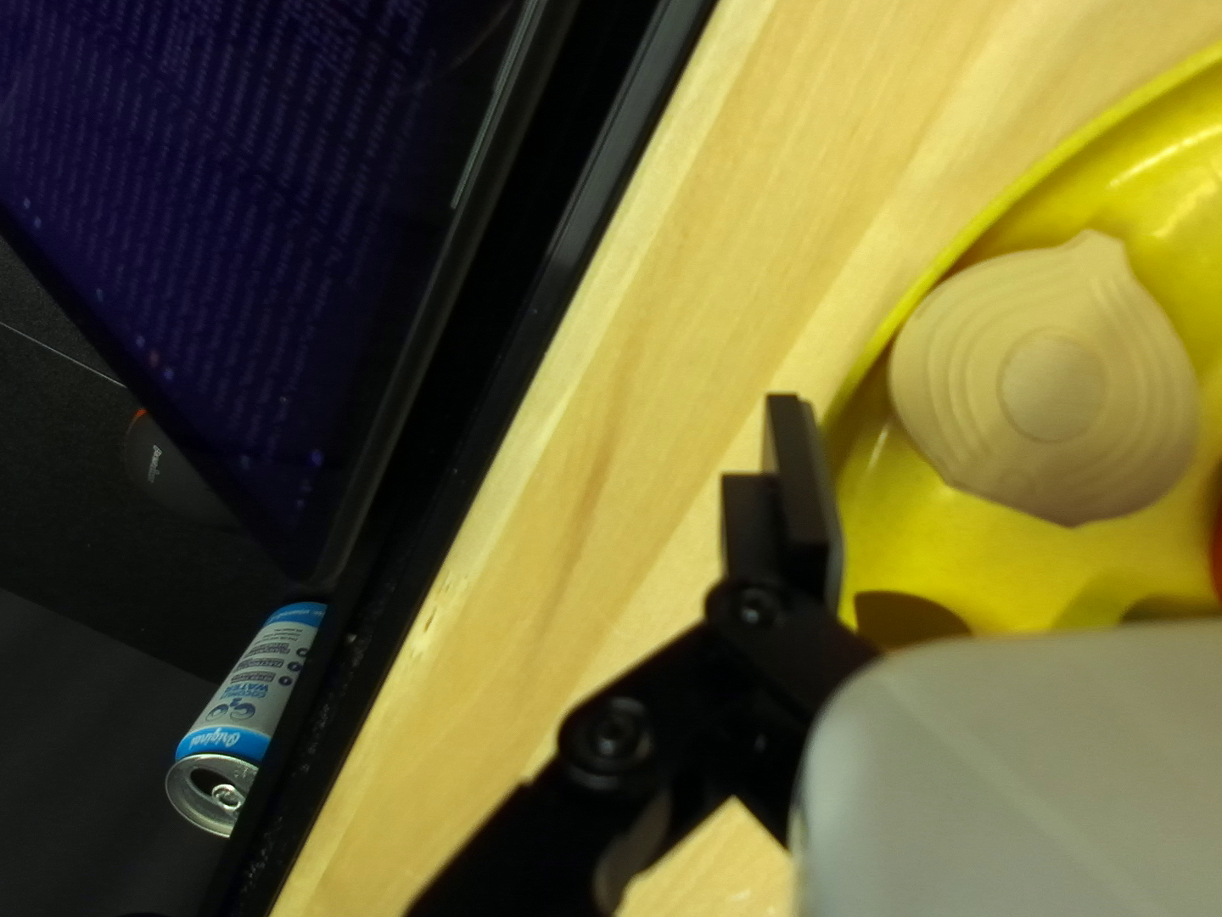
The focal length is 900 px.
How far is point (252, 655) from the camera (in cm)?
47.9
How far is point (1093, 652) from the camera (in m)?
0.076
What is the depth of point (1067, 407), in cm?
16.9
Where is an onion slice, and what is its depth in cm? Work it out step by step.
Location: (1050, 383)
Edge pixels: (978, 263), (1112, 517)
Span in the image = sqrt((1112 - 978)^2 + (517 - 263)^2) = 287 px
Actual span: about 5.5 cm
Depth = focal length * actual span / span in the image = 900 * 5.5 / 287 = 17.2 cm
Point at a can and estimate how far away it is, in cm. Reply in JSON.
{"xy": [253, 712], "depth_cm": 44.2}
